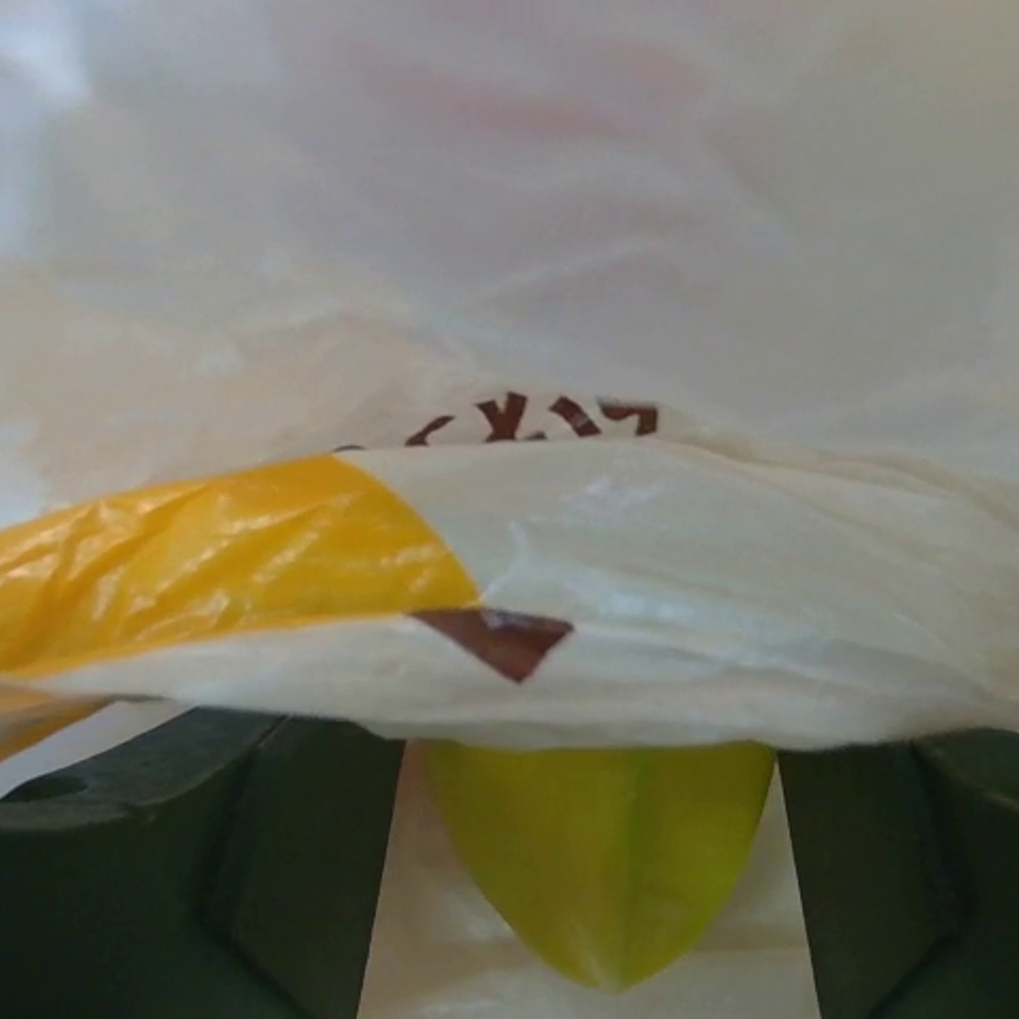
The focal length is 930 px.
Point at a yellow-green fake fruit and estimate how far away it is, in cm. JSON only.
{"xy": [608, 818], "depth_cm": 12.3}
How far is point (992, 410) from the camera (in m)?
0.169
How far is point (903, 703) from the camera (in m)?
0.100
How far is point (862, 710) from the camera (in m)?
0.100
